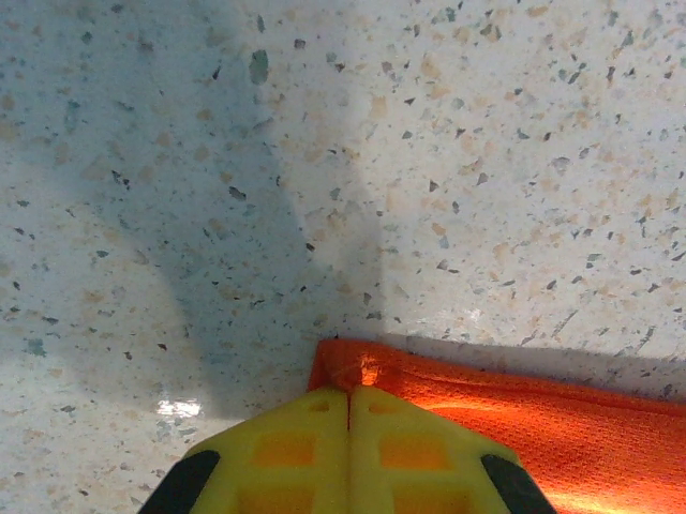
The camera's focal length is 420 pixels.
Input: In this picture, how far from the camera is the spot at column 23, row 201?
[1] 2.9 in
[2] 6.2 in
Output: 1
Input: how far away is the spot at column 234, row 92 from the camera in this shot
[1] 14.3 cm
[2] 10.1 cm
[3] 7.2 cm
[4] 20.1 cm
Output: 3
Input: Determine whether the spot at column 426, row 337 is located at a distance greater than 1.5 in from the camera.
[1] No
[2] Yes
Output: 2
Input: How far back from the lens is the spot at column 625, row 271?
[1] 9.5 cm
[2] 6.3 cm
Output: 1
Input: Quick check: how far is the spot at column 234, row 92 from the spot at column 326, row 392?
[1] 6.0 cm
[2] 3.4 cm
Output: 1
